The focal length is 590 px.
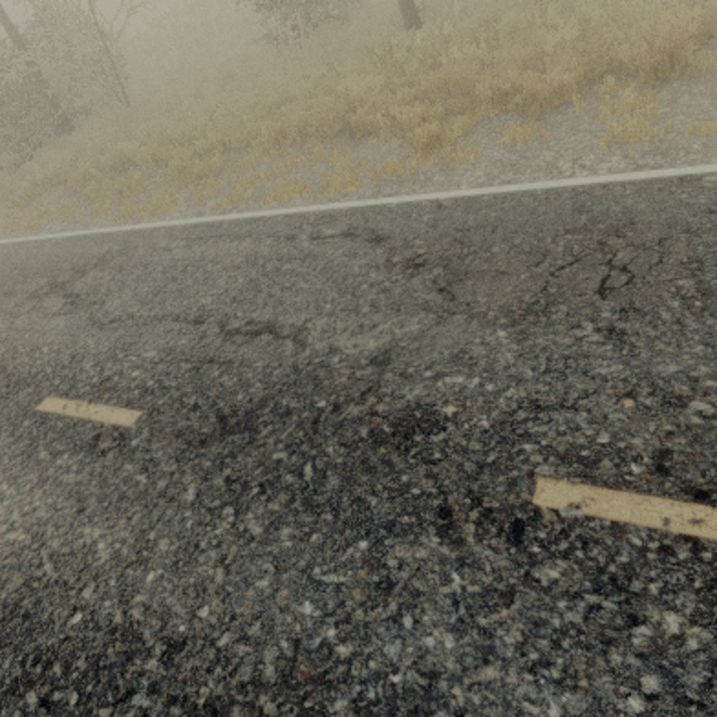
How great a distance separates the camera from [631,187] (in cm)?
537

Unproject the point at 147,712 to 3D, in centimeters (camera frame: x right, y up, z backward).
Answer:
(-115, -188, -335)

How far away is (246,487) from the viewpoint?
4.22 meters

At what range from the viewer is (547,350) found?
4.17 metres

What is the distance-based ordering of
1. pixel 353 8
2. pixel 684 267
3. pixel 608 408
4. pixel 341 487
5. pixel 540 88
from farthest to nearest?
pixel 353 8 > pixel 540 88 > pixel 684 267 > pixel 341 487 > pixel 608 408

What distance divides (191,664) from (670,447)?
2917 mm

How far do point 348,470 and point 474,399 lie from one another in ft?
3.22

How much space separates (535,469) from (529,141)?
4802 mm

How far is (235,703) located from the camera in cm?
321

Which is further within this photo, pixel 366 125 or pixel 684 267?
pixel 366 125

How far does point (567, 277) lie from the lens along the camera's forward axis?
4683 mm

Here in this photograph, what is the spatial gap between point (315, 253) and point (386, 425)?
2.88 meters

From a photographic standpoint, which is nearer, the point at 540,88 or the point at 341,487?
the point at 341,487

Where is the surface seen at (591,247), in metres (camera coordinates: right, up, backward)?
(1.94, 0.94, -4.87)

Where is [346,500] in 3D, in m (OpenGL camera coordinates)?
(-0.08, -0.88, -3.84)

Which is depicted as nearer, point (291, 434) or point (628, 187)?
point (291, 434)

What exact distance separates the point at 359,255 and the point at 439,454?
9.35 feet

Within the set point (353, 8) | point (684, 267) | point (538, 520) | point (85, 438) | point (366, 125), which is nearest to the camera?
point (538, 520)

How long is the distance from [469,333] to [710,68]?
5.20 m

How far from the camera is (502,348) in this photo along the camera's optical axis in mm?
4333

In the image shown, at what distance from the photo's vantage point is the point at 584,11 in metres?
9.61

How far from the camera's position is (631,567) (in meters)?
2.99

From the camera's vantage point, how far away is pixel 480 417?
3942 mm
